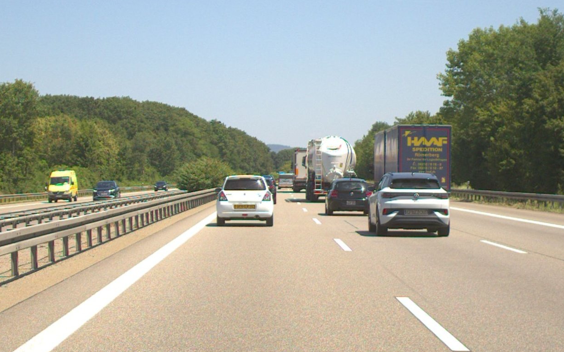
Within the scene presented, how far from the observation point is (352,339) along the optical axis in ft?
48.0

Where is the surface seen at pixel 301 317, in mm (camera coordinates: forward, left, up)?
(16625, -203, -1495)

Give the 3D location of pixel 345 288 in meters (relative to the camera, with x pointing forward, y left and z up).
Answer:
(21.08, -0.85, -1.50)

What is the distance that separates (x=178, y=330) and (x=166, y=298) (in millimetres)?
4032

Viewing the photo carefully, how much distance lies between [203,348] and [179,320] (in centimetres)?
270

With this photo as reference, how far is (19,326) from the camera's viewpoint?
15.6 meters

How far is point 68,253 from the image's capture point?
91.2 feet

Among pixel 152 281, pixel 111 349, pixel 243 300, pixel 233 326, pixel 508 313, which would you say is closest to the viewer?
pixel 111 349

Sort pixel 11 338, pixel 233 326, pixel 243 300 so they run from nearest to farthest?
pixel 11 338
pixel 233 326
pixel 243 300

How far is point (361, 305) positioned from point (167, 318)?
278cm

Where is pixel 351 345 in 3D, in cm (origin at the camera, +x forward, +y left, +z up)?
(1410, -62, -152)

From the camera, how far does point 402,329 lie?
15.5 m

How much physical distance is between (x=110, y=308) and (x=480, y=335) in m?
4.90

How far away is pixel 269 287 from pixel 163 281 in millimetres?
1883

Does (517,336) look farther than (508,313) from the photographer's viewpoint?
No

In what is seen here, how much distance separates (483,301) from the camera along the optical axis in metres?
19.2

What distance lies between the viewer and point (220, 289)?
2055 centimetres

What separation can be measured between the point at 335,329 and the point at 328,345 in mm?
1334

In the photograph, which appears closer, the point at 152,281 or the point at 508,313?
the point at 508,313

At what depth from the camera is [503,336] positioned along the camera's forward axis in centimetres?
1517

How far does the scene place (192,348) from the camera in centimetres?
1369

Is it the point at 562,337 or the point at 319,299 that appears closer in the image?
the point at 562,337

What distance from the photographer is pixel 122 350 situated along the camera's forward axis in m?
13.6
